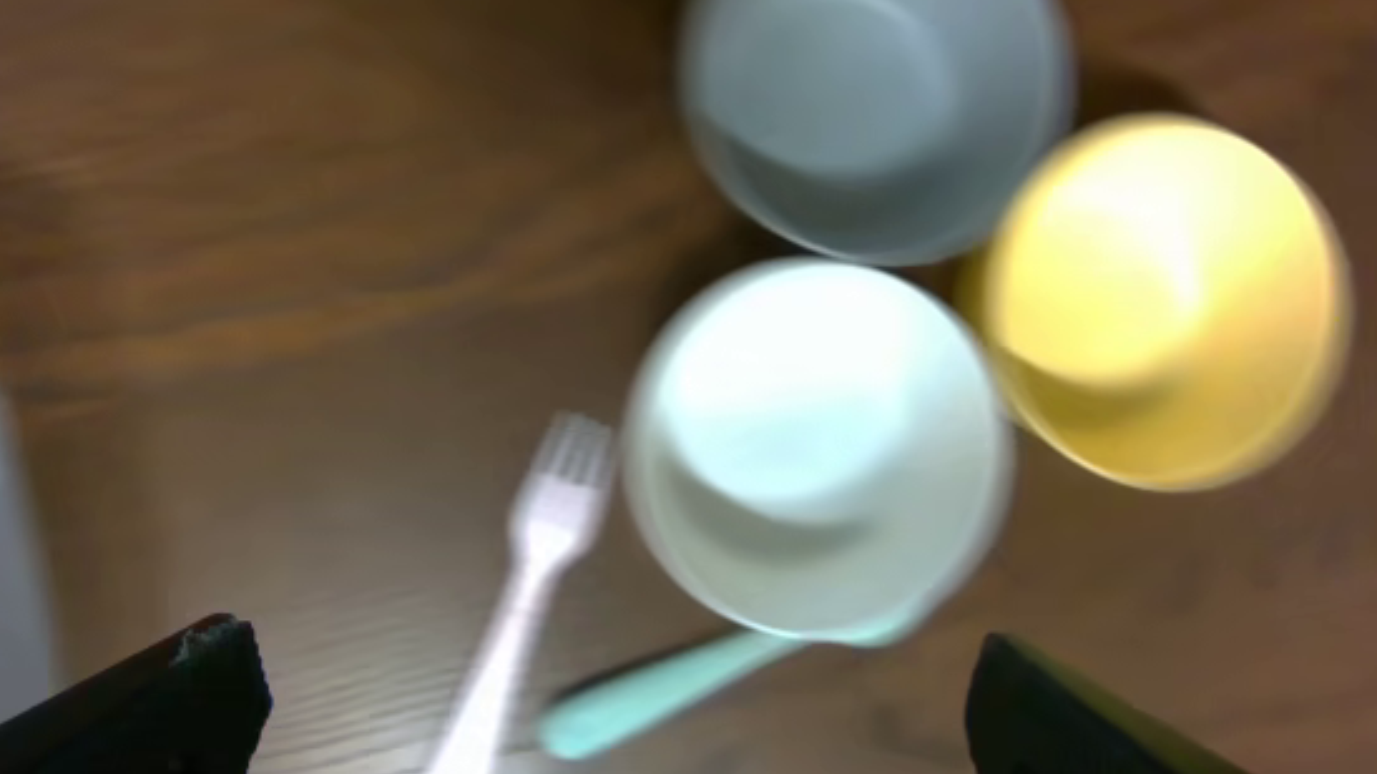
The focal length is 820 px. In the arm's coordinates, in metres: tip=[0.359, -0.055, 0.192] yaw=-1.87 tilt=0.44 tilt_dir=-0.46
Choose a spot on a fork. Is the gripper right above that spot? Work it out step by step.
Fork: at (556, 511)
Going straight down, the gripper lands at: (564, 496)
Gap right in the picture ≈ -0.004 m
Gap up in the picture ≈ -0.005 m
Picture right, in the arm's axes = (cos(yaw), sin(yaw)) = (cos(-1.87), sin(-1.87)) = (-0.295, -0.956)
Picture up, in the arm's axes = (-sin(yaw), cos(yaw)) = (0.956, -0.295)
Move = gap right · picture right + gap up · picture up = -0.004 · (-0.295, -0.956) + (-0.005) · (0.956, -0.295) = (-0.004, 0.005) m
Goal = tip + move = (0.359, -0.055) + (-0.004, 0.005) = (0.355, -0.050) m
Length of the move = √((-0.004)² + 0.005²) = 0.006 m
Lined up (within 0.02 m)? 0.006 < 0.02, so yes
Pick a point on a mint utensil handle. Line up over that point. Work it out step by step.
Mint utensil handle: at (601, 714)
Going straight down, the gripper lands at: (564, 496)
Gap right in the picture ≈ 0.014 m
Gap up in the picture ≈ -0.082 m
Picture right, in the arm's axes = (cos(yaw), sin(yaw)) = (cos(-1.87), sin(-1.87)) = (-0.295, -0.956)
Picture up, in the arm's axes = (-sin(yaw), cos(yaw)) = (0.956, -0.295)
Move = gap right · picture right + gap up · picture up = 0.014 · (-0.295, -0.956) + (-0.082) · (0.956, -0.295) = (-0.083, 0.011) m
Goal = tip + move = (0.359, -0.055) + (-0.083, 0.011) = (0.276, -0.044) m
Length of the move = √((-0.083)² + 0.011²) = 0.084 m
Lined up before moving (within 0.02 m)? 0.084 ≥ 0.02, so no
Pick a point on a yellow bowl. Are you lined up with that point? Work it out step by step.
Yellow bowl: at (1154, 300)
Going straight down, the gripper lands at: (564, 496)
Gap right in the picture ≈ 0.225 m
Gap up in the picture ≈ 0.072 m
Picture right, in the arm's axes = (cos(yaw), sin(yaw)) = (cos(-1.87), sin(-1.87)) = (-0.295, -0.956)
Picture up, in the arm's axes = (-sin(yaw), cos(yaw)) = (0.956, -0.295)
Move = gap right · picture right + gap up · picture up = 0.225 · (-0.295, -0.956) + 0.072 · (0.956, -0.295) = (0.002, -0.236) m
Goal = tip + move = (0.359, -0.055) + (0.002, -0.236) = (0.361, -0.291) m
Length of the move = √(0.002² + (-0.236)²) = 0.236 m
Lined up (within 0.02 m)? 0.236 ≥ 0.02, so no
